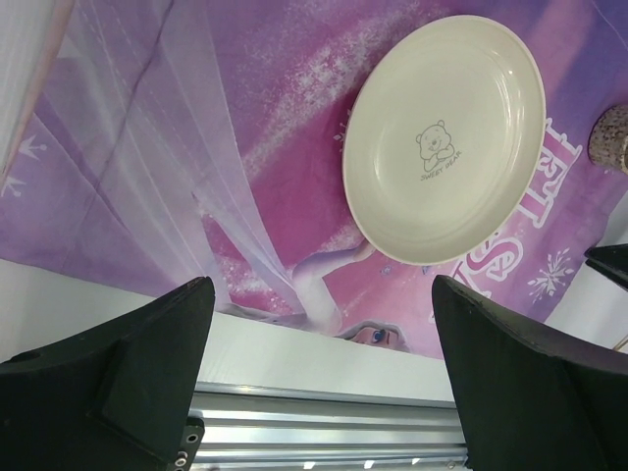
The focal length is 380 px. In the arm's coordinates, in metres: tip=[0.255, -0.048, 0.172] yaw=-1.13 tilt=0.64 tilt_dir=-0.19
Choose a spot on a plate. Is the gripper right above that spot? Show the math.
Plate: pixel (445, 130)
Where the gripper would land: (237, 192)
Gap right in the image ≈ 0.181 m
Gap up in the image ≈ 0.037 m
Image right, in the arm's axes = (cos(yaw), sin(yaw)) = (cos(-1.13), sin(-1.13)) = (0.427, -0.904)
Image up, in the arm's axes = (-sin(yaw), cos(yaw)) = (0.904, 0.427)
Move = gap right × image right + gap up × image up = 0.181 × (0.427, -0.904) + 0.037 × (0.904, 0.427) = (0.111, -0.148) m
Goal = tip + move = (0.255, -0.048) + (0.111, -0.148) = (0.366, -0.196) m
Length of the move = √(0.111² + (-0.148)²) = 0.185 m
Lined up (within 0.02 m)? 0.185 ≥ 0.02, so no
